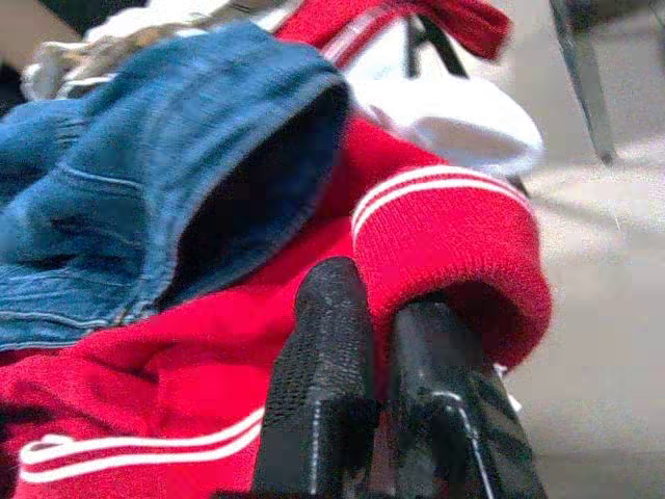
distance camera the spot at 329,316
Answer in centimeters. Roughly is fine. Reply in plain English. Roughly 7 centimetres.
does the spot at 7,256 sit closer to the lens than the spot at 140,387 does no
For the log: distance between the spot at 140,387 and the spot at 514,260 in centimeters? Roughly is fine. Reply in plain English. Straight line: 12 centimetres.
